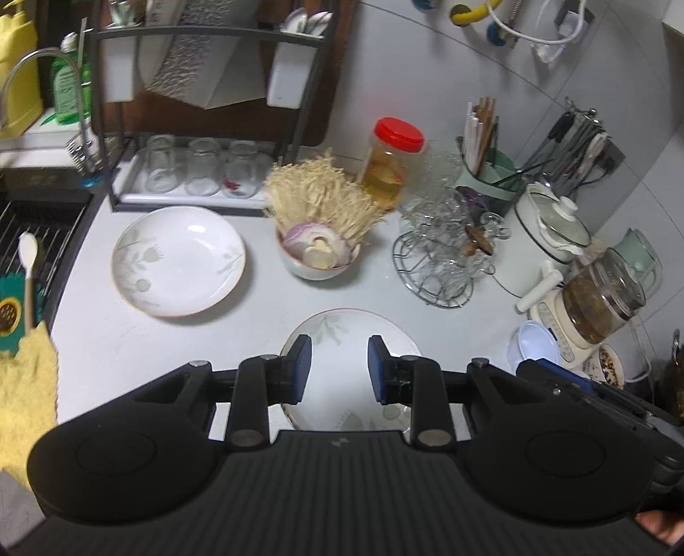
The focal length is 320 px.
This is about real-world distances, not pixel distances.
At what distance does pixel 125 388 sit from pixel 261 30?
435 mm

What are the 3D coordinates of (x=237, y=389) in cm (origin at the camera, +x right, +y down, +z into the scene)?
(-2.9, 3.4, 8.1)

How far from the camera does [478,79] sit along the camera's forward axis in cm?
50.5

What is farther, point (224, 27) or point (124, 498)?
point (224, 27)

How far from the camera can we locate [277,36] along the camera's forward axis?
294 mm

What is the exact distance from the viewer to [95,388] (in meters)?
0.267

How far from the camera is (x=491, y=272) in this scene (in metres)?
0.621

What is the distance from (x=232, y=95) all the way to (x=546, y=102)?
2.128 ft

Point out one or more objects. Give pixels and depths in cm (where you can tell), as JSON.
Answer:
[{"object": "white floral plate", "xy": [180, 261], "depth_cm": 40.8}, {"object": "white bowl", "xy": [319, 263], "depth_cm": 40.4}, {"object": "black dish rack", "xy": [304, 108], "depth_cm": 37.7}, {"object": "sink", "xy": [39, 231]}]

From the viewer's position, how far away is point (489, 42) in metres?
0.440

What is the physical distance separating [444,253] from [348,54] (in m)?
0.368

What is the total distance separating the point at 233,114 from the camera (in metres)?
0.440

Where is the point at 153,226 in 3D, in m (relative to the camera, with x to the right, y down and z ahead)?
(-0.273, -0.059, 0.406)

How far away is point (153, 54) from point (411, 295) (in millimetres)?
514

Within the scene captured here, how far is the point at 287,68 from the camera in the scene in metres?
0.336

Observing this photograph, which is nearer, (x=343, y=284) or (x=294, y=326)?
(x=294, y=326)

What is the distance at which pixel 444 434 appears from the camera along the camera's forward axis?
6.1cm

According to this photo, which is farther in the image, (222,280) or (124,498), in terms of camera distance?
(222,280)
